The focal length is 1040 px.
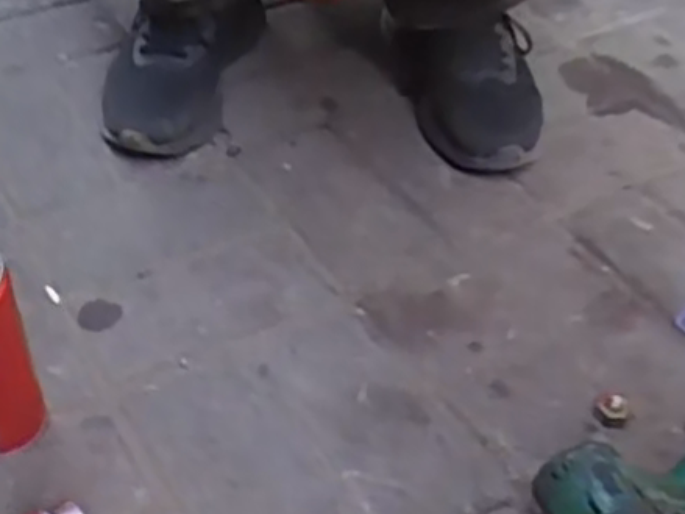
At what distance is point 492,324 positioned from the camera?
77.2cm

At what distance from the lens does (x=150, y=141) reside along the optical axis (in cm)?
84.1

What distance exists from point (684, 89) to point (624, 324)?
315mm

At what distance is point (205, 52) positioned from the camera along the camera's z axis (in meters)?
0.909

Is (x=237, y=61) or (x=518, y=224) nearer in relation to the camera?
(x=518, y=224)

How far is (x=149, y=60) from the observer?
88.6 cm

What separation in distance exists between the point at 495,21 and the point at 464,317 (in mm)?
282

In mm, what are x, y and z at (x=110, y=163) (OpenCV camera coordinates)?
(-197, -79, 867)

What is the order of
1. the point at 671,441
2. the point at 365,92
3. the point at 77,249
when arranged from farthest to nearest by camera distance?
the point at 365,92
the point at 77,249
the point at 671,441

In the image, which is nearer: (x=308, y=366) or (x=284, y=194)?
(x=308, y=366)

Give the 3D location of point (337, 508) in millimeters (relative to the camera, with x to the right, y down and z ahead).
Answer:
(-3, 158, 653)

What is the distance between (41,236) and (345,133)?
0.286m

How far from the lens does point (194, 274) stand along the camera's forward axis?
78.4 centimetres

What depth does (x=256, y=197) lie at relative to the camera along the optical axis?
0.865m

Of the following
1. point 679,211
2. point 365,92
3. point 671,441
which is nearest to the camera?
point 671,441

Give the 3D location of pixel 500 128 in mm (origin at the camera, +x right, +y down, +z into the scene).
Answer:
(130, -107, 882)

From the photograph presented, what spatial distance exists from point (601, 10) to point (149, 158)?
1.673 ft

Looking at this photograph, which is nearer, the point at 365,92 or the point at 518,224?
the point at 518,224

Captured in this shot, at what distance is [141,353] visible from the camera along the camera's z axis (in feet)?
2.380

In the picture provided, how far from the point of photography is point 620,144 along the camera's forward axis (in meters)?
0.935

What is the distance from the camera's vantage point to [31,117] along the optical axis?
2.959ft

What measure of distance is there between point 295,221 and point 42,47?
33.5 centimetres

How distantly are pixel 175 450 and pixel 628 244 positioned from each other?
0.403 m
